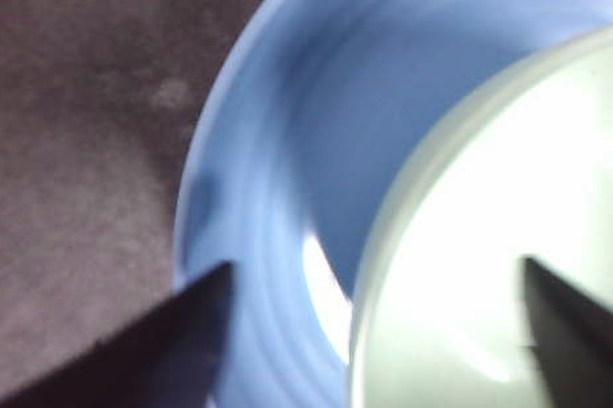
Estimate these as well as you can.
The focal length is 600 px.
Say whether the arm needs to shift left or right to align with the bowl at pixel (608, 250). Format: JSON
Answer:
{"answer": "right"}
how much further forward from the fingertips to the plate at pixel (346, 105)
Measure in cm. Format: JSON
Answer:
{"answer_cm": 4.1}
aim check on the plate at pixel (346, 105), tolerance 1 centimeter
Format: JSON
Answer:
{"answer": false}
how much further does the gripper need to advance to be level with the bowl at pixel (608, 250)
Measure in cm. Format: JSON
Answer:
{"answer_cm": 4.8}
